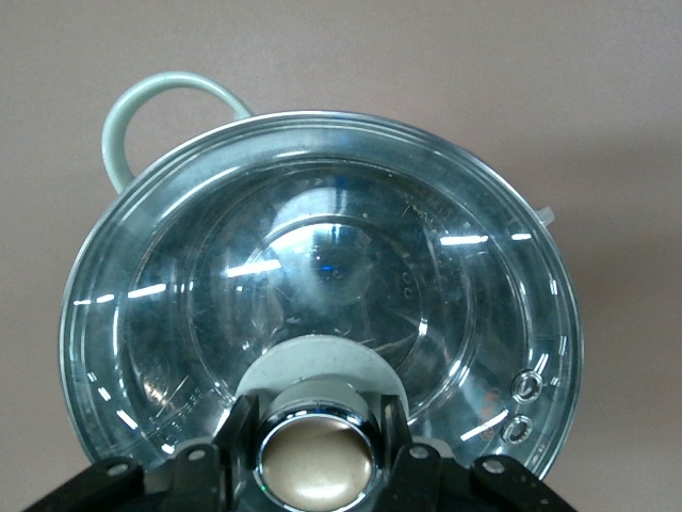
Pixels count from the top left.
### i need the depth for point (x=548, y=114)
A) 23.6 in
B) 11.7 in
B

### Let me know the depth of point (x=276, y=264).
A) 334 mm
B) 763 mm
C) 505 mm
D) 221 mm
D

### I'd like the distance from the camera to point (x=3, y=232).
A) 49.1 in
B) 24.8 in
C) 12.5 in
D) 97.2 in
C

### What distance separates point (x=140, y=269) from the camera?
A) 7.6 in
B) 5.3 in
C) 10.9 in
A

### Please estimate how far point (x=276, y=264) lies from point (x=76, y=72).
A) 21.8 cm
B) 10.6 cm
A

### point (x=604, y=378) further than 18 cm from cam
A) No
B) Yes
B

